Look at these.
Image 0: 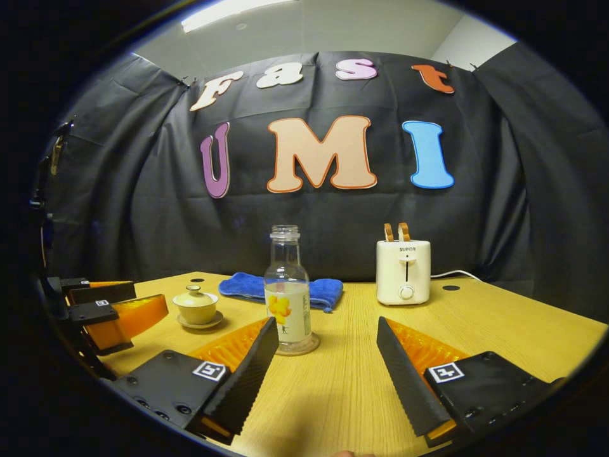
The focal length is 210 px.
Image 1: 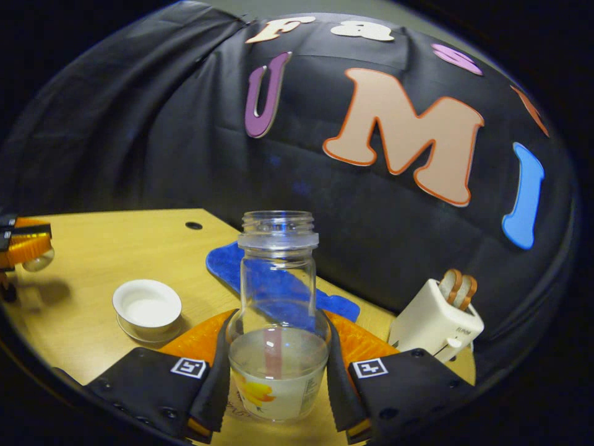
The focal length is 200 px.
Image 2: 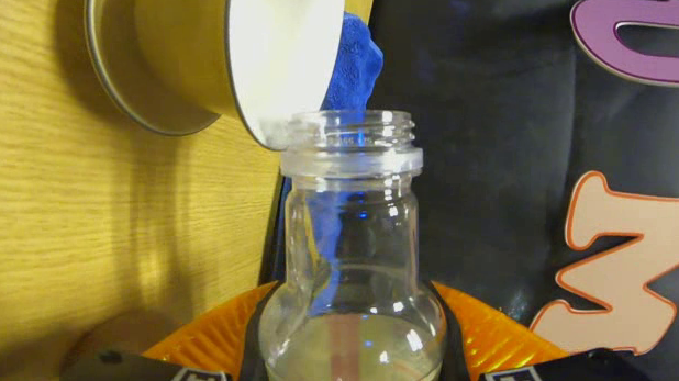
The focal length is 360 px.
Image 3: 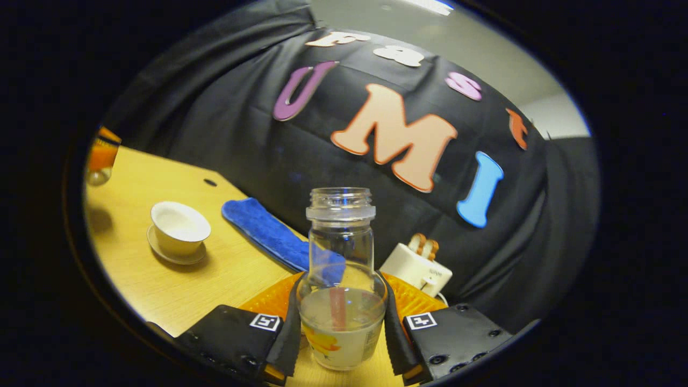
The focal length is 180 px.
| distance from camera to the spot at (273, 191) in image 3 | 22.4 in |
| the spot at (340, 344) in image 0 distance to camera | 10.8 in |
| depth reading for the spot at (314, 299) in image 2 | 4.0 in |
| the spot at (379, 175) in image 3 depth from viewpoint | 20.3 in |
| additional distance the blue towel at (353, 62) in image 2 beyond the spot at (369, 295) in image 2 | 10.3 in |
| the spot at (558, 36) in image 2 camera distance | 16.5 in |
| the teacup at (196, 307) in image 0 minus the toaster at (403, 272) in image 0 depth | -3.9 in |
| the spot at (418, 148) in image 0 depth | 22.4 in |
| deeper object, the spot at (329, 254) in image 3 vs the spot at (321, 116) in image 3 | The spot at (321, 116) in image 3 |
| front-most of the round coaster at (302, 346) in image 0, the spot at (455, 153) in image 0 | The round coaster at (302, 346) in image 0 |
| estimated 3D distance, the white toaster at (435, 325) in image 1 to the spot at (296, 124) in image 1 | 23.6 in |
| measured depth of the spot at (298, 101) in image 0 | 26.5 in |
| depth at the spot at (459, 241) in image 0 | 21.4 in |
